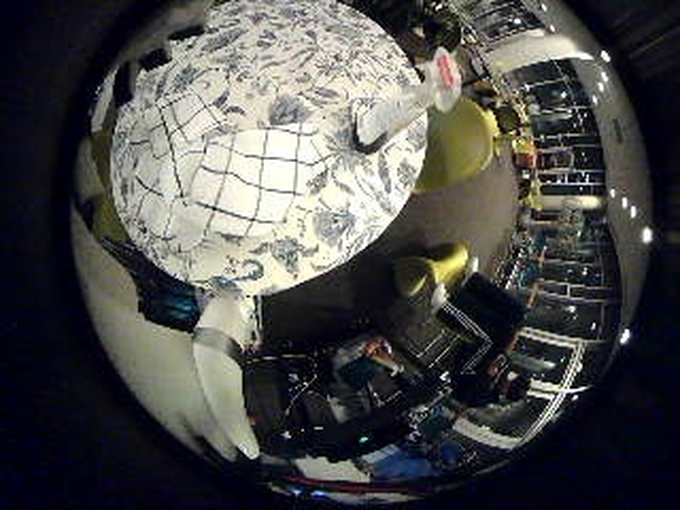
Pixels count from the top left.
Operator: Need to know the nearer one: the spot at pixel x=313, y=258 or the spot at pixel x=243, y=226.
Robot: spot at pixel x=243, y=226
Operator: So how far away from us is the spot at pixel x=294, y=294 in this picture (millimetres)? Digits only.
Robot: 1034
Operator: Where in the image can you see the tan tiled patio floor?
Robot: not visible
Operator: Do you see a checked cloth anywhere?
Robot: yes
